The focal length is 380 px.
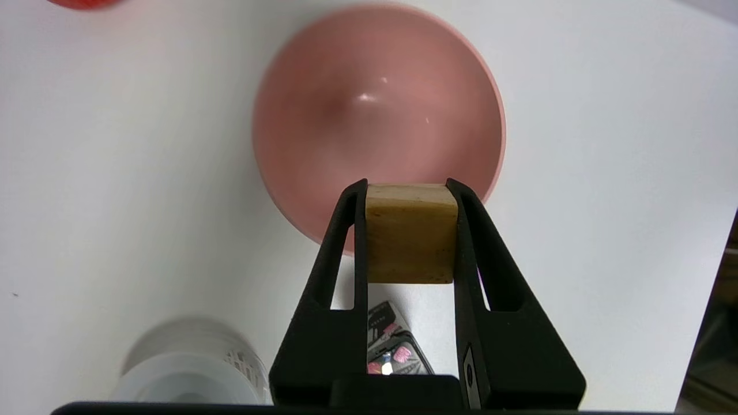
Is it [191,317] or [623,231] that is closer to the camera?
[191,317]

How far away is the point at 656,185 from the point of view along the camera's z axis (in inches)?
12.81

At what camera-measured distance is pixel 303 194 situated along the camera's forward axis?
0.244m

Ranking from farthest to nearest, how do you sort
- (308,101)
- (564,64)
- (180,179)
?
1. (564,64)
2. (180,179)
3. (308,101)

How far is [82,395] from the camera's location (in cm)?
27.2

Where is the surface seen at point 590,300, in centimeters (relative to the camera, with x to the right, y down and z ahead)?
(18.7, 7.8, 31.9)

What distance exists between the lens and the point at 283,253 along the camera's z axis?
288 millimetres

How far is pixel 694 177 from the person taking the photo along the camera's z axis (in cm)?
33.0

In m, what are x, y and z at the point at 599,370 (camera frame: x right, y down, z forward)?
(0.197, 0.140, 0.321)

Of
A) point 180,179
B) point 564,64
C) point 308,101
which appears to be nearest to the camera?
point 308,101

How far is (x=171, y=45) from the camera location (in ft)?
0.905

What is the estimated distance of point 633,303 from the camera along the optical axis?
1.064ft

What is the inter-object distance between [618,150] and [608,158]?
0.012 m

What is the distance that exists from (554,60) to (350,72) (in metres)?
0.177

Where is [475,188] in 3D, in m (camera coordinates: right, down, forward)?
(0.066, -0.013, 0.236)

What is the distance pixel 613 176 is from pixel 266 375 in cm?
33.0

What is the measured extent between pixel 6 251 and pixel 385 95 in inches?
11.62

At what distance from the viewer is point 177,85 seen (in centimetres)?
27.7

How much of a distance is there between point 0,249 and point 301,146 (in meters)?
0.227

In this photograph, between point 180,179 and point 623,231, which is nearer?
point 180,179

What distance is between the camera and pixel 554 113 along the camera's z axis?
0.313 m

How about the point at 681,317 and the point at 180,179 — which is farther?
the point at 681,317

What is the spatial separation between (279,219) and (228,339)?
3.89 inches
